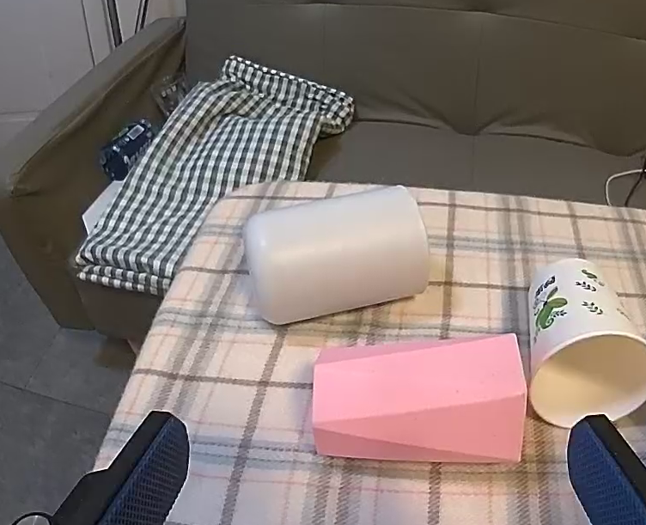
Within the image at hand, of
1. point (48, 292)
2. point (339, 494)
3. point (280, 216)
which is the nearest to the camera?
point (339, 494)

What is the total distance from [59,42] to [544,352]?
141.0 centimetres

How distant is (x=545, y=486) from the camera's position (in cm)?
23.6

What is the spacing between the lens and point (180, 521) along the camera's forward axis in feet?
0.764

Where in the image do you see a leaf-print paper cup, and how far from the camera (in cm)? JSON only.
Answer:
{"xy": [586, 345], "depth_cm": 24.7}

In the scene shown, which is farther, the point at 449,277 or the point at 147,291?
the point at 147,291

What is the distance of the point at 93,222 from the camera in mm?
773

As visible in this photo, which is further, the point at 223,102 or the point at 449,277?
the point at 223,102

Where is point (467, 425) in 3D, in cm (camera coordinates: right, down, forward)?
(6.2, 7.2, 21.8)

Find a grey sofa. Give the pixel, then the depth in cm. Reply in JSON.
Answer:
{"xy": [466, 49], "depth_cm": 87.6}

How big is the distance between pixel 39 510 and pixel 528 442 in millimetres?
831

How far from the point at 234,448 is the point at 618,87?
0.919 metres

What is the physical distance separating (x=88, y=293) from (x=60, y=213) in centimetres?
13.8

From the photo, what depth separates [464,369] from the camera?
0.226m

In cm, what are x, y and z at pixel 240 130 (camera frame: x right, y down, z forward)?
(-13.4, -21.2, 82.8)

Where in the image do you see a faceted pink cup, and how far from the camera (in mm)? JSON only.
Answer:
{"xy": [418, 399], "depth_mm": 224}

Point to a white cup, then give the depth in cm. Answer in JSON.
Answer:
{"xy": [337, 255], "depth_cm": 29.9}

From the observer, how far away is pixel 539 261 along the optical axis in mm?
368

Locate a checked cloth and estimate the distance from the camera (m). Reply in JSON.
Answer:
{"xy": [225, 143], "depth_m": 0.810}

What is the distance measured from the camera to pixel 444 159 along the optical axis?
0.865 m

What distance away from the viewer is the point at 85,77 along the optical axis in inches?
34.13

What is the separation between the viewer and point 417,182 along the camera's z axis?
31.95 inches
